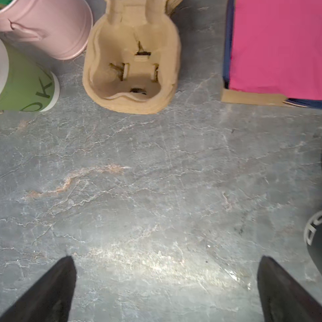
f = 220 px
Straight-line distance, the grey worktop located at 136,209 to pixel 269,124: 20 cm.
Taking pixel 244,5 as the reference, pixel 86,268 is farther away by 12 cm.
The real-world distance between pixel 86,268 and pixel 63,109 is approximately 22 cm.
